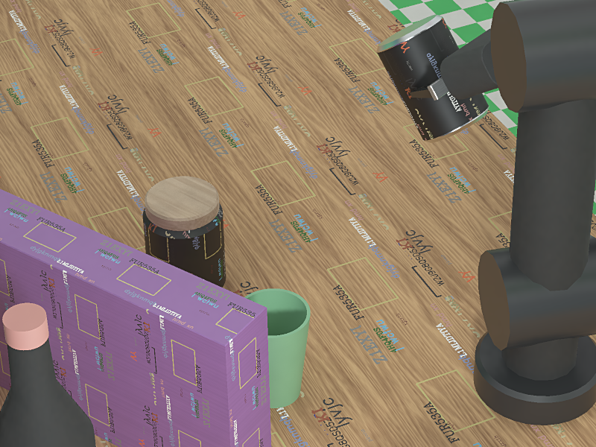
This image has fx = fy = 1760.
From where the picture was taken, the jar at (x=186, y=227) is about 1.61 metres away.
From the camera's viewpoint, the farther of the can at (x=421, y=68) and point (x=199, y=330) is the can at (x=421, y=68).
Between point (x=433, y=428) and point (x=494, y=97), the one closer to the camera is point (x=433, y=428).
